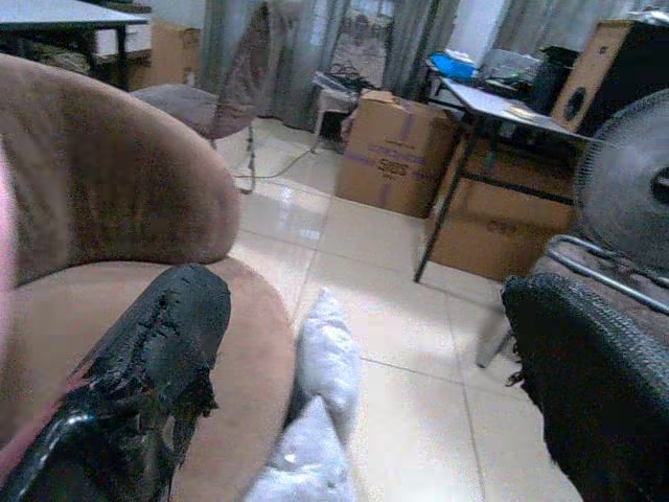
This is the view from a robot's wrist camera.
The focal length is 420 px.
closer to camera: the spot at (21, 162) or the spot at (639, 383)? Reply in plain English.
Answer: It's the spot at (639, 383).
Along the viewing direction, how far away is the spot at (318, 311)? Roughly is fine. Reply in plain English.
Answer: About 83 cm from the camera.
How far does the camera sit from the spot at (18, 221)? Roughly is fine. Reply in plain English.
Answer: Around 70 cm.
